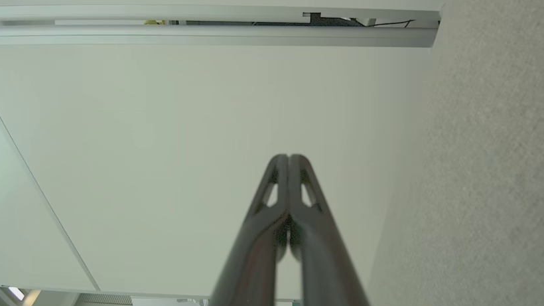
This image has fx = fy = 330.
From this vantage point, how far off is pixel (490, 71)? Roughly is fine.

Roughly 22 centimetres from the viewpoint.

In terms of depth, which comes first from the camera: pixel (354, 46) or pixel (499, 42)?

Pixel (499, 42), it seems.

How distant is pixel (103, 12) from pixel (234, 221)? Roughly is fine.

Best guess: 64 centimetres.

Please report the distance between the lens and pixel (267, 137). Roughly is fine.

It's 80 centimetres away.

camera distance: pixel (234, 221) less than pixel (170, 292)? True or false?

True

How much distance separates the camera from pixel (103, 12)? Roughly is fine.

Pixel (103, 12) sits about 65 centimetres away.

